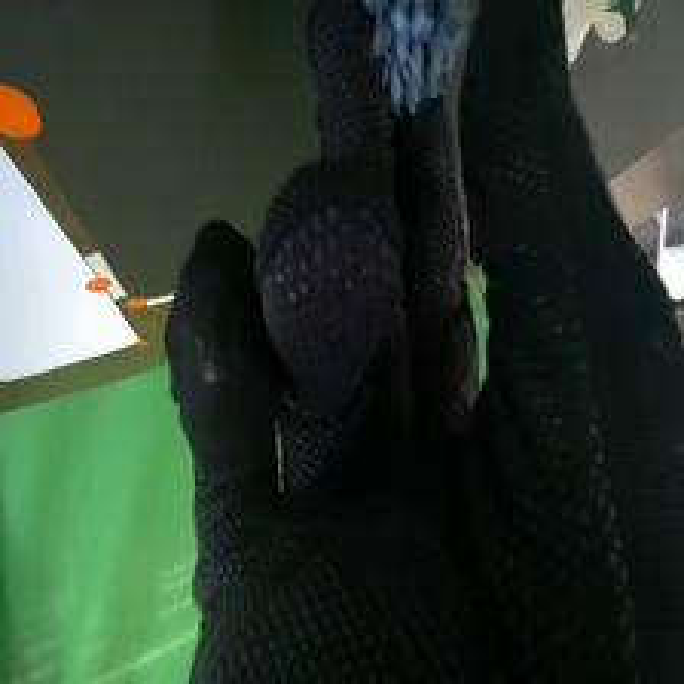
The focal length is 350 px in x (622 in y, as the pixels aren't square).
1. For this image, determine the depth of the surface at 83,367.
0.265 meters
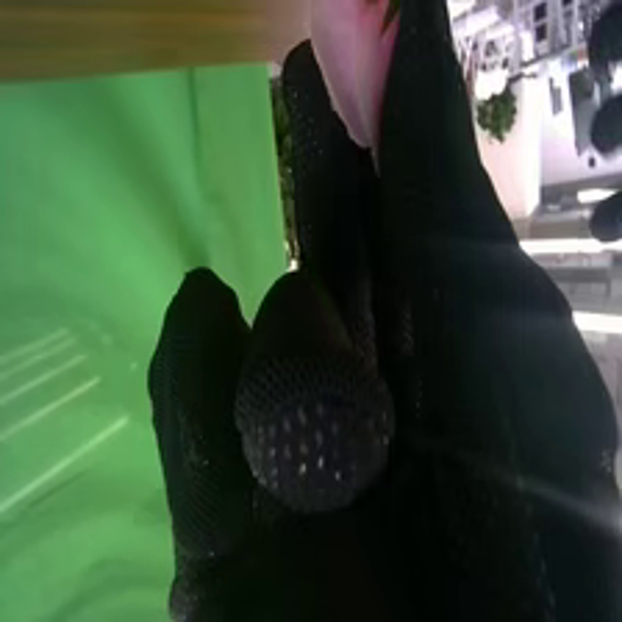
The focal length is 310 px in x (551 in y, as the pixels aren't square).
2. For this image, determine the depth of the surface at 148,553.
0.903 meters
